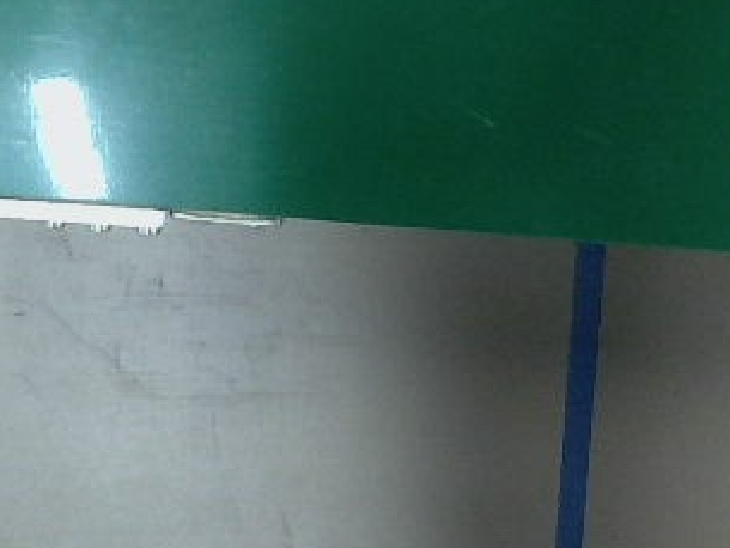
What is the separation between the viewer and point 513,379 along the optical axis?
0.410 metres

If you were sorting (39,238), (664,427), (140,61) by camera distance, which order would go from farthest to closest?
(664,427), (39,238), (140,61)

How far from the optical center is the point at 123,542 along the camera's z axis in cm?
41.9

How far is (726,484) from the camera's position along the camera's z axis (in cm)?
42.5

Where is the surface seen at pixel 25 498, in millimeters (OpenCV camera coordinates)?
(-129, 86, 413)

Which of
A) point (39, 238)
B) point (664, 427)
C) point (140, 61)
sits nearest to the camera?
point (140, 61)

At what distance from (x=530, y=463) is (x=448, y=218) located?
0.444 feet

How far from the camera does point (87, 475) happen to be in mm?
412

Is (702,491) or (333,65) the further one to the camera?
(702,491)

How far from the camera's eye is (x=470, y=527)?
1.391 feet

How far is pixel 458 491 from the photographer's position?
42.0 centimetres

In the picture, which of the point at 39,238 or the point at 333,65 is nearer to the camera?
the point at 333,65

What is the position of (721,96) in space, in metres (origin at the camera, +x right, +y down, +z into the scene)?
(0.098, -0.049, 0.318)

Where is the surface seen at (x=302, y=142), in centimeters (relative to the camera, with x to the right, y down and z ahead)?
(-1.8, -3.7, 31.3)

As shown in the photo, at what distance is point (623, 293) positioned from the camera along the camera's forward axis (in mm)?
404

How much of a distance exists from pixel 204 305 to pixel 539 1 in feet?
0.532

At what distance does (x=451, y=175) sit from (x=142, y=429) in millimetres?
165

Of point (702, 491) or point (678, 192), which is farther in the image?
point (702, 491)

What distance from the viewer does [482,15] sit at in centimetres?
30.9

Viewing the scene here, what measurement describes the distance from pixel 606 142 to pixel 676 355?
0.121 m

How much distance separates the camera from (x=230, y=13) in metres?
0.305

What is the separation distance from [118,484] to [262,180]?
0.520 feet

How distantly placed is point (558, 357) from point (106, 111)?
19.0 centimetres
